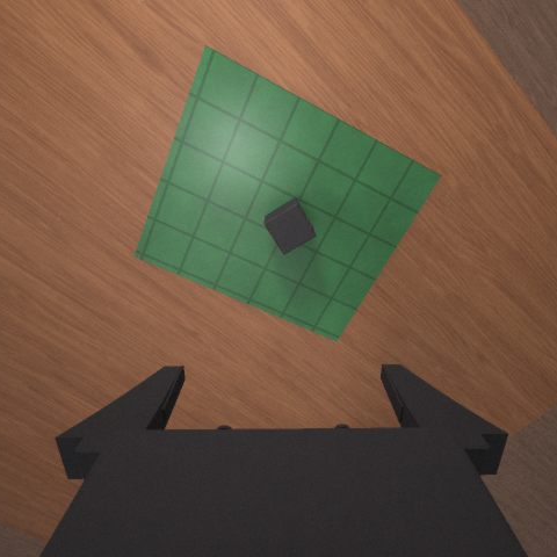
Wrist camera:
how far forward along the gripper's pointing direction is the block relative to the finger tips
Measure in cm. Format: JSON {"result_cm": 28.3}
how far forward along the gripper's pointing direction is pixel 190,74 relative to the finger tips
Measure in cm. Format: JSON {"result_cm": 32.7}
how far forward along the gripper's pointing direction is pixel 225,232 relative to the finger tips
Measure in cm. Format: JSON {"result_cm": 33.0}
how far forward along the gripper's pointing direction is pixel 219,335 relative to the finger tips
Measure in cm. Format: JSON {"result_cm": 33.5}
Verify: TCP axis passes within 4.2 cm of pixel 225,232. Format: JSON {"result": false}
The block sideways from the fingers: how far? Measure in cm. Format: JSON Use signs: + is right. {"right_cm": 0.8}
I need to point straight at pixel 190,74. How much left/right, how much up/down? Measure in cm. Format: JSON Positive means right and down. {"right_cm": -10.4, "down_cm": -16.7}
